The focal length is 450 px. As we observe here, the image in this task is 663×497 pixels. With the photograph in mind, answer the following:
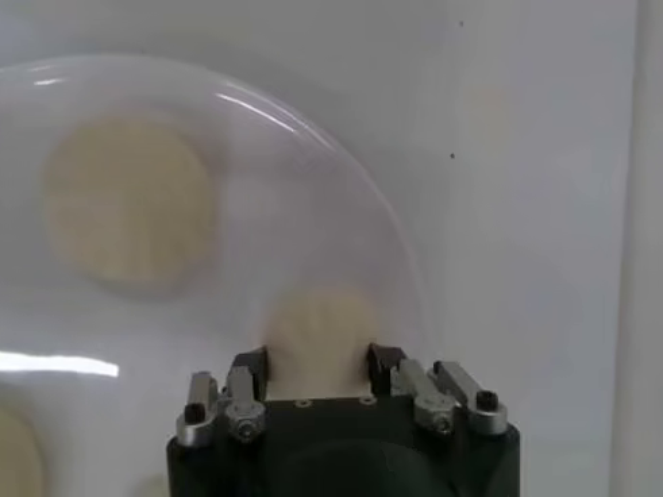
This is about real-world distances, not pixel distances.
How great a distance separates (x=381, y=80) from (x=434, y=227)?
0.098 meters

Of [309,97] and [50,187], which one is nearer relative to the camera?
[50,187]

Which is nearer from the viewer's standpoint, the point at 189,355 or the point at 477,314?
the point at 189,355

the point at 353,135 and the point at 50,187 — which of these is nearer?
the point at 50,187

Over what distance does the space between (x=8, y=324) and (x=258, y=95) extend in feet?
0.604

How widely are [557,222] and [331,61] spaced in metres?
0.192

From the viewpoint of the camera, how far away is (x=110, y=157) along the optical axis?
0.237 meters

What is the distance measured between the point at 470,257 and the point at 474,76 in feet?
0.400

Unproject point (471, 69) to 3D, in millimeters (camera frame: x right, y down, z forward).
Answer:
(94, -120, 308)

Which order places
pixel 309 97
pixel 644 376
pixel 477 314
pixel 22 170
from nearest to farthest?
pixel 22 170, pixel 309 97, pixel 477 314, pixel 644 376

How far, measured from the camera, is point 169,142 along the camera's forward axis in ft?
0.777

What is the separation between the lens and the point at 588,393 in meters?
0.326

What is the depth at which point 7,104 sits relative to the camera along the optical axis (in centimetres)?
20.6

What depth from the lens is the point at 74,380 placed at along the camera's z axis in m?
0.209

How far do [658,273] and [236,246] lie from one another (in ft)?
0.989

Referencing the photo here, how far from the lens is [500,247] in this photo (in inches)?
12.08

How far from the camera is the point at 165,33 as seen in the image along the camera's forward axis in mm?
239

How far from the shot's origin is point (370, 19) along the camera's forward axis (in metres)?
0.284

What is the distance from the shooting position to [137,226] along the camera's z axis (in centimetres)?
23.9

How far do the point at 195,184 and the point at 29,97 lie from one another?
0.089m

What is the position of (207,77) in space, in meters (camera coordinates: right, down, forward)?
(-0.066, -0.090, 0.231)

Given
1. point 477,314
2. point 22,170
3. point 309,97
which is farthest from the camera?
point 477,314

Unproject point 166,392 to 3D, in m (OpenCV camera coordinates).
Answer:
(-0.094, 0.082, 0.245)
